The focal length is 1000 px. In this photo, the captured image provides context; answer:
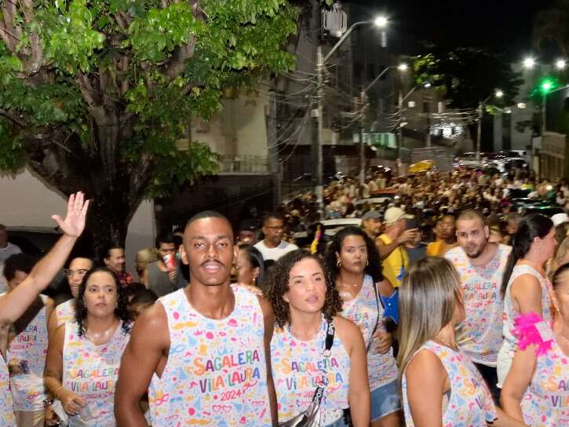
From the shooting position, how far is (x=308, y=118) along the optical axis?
4286cm

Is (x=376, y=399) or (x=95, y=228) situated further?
(x=95, y=228)

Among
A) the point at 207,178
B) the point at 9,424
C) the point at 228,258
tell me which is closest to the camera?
the point at 228,258

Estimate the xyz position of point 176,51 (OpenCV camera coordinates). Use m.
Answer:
(-1.35, -2.05, 13.00)

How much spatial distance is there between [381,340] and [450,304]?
2356mm

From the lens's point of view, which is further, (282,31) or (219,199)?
(219,199)

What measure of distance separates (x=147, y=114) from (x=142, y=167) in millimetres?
1554

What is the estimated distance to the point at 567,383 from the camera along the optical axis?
4267 mm

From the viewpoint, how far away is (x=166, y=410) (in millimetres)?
3956

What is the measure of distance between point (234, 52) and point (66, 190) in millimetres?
3033

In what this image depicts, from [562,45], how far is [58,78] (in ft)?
124

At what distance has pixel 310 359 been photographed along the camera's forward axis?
445cm

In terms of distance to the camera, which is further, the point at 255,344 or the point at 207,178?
the point at 207,178

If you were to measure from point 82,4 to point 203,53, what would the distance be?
223 cm

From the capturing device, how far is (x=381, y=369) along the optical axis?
6.28 m

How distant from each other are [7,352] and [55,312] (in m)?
0.56

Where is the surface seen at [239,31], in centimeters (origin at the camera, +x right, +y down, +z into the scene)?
(-55, -231, 1295)

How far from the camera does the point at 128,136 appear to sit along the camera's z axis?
45.5 feet

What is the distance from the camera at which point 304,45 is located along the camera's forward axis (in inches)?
1822

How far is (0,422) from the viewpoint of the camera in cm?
480

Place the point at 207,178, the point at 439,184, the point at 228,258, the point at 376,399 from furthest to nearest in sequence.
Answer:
the point at 439,184 > the point at 207,178 > the point at 376,399 > the point at 228,258

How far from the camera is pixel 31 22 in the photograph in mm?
10848

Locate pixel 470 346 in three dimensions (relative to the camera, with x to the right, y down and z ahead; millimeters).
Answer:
(1285, 919, 6764)
